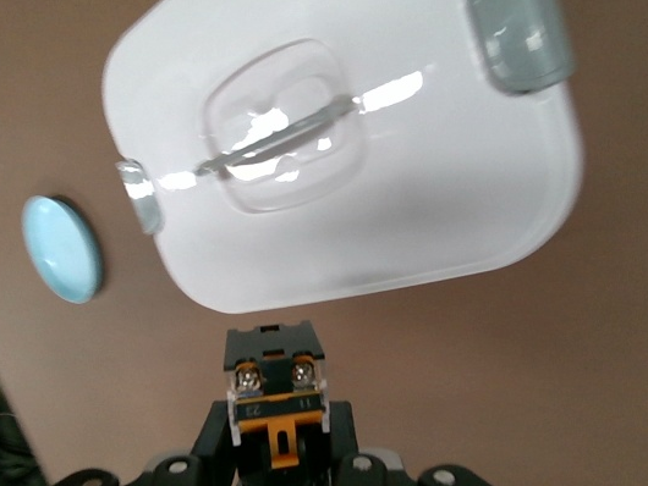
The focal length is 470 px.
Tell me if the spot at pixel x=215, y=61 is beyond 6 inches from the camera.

yes

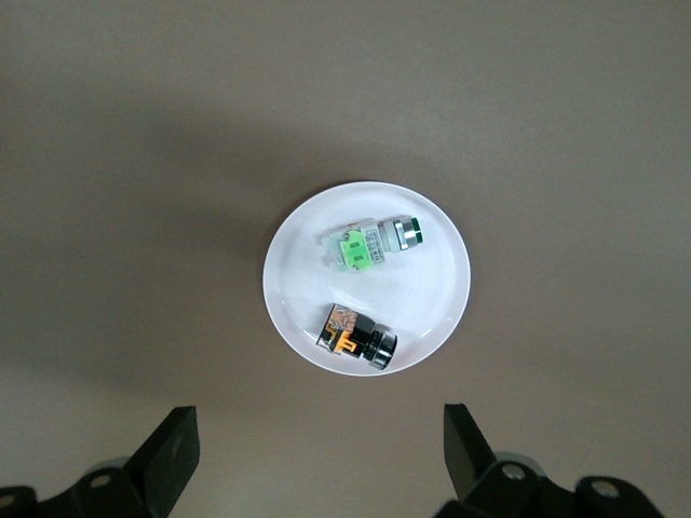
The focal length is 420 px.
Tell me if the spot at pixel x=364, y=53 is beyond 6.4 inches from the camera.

yes

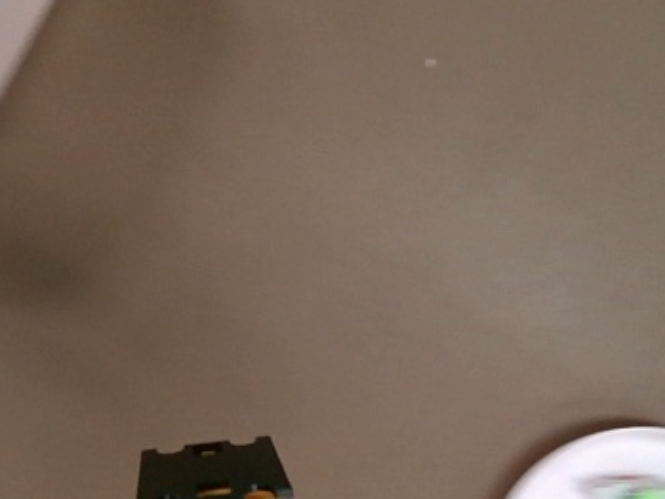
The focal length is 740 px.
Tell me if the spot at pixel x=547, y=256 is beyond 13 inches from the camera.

yes

